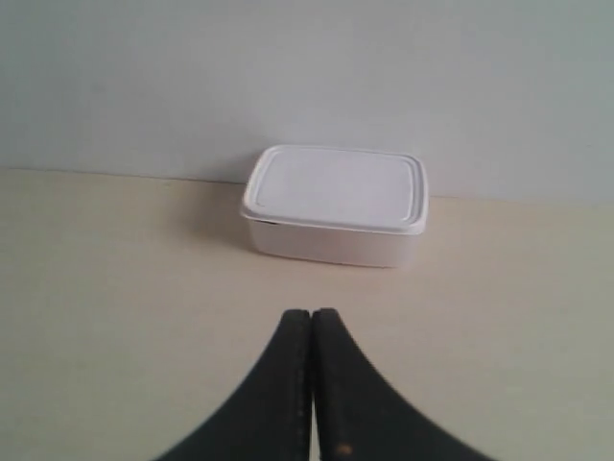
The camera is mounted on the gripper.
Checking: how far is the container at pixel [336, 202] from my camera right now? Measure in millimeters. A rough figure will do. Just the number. 494
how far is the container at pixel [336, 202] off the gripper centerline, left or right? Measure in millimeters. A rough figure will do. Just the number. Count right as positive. 35
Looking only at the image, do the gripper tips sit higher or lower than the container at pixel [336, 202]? lower
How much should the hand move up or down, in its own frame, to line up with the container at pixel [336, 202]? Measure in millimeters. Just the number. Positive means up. -89
